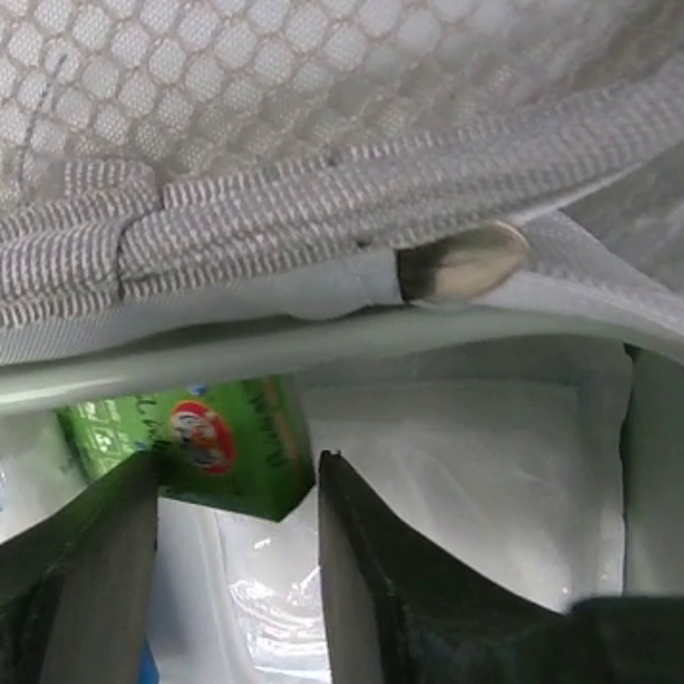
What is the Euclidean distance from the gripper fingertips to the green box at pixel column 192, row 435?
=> Around 16 millimetres, I'd say.
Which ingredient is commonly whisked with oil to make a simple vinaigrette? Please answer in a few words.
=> Vinegar
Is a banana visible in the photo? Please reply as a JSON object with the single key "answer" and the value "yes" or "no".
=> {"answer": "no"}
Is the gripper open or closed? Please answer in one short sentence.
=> The gripper is open, with its two jaws apart.
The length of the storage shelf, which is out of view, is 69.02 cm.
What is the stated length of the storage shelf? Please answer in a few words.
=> 69.02 cm
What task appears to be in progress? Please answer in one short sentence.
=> The gripper appears to be reaching for, or putting down, a green box in a container.
